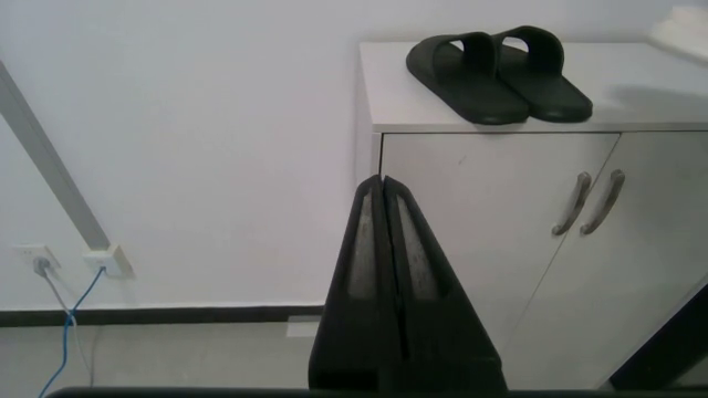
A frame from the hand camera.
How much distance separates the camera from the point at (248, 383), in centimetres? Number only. 77.4
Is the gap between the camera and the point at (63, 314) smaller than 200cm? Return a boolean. True
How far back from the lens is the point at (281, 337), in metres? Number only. 0.876
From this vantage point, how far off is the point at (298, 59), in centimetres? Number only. 52.1
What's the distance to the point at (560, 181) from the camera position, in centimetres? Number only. 36.0
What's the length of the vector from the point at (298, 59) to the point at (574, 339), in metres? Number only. 0.614
